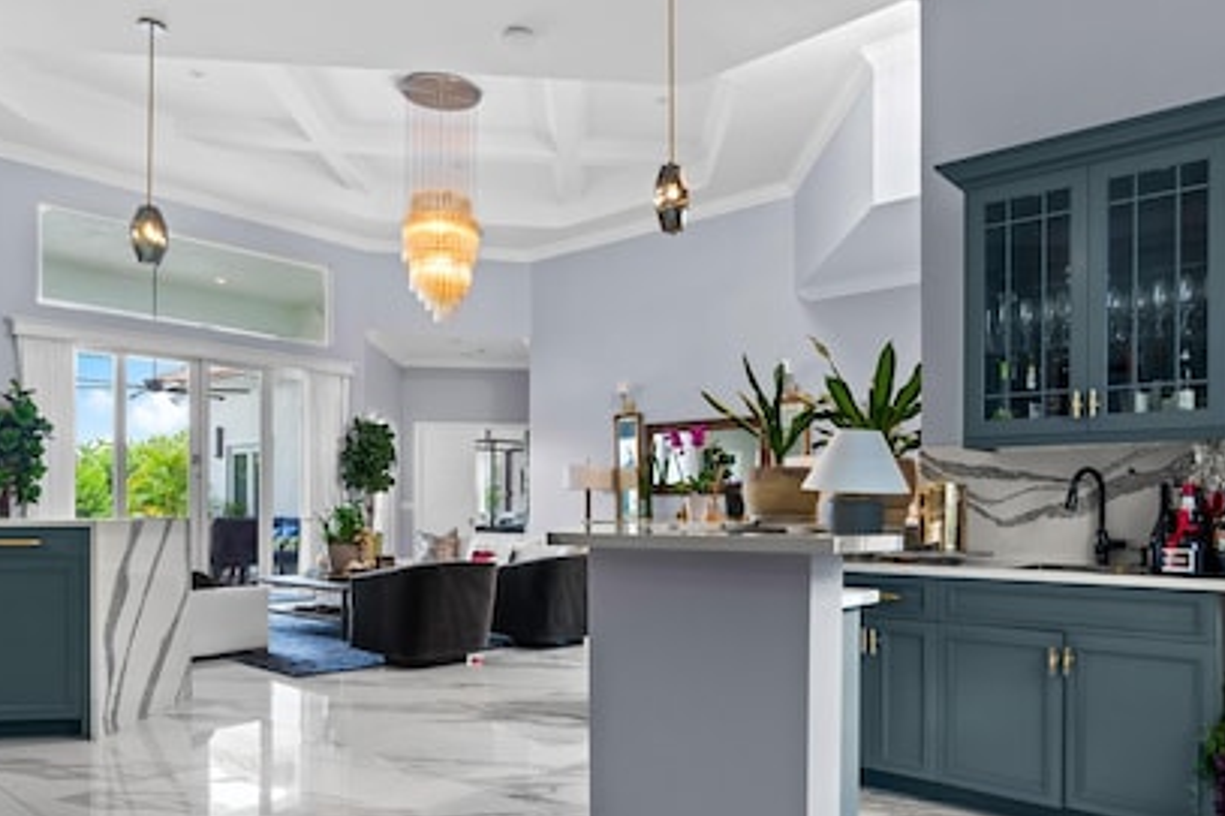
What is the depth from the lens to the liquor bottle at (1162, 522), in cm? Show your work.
Opposite edges: (1169, 482), (1155, 574)
True size across the view ≈ 33.5 cm
Apparent size = √((1169 - 1155)² + (574 - 482)²) = 93 px
Focal length ≈ 1090 px
Distance = focal length · true size / apparent size = 1090 · 33.5 / 93 = 392.6 cm
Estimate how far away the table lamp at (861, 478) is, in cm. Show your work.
Opposite edges: (801, 487), (910, 487)
True size across the view ≈ 22.4 cm
Apparent size = 910 - 801 = 109 px
Distance = focal length · true size / apparent size = 1090 · 22.4 / 109 = 224.0 cm
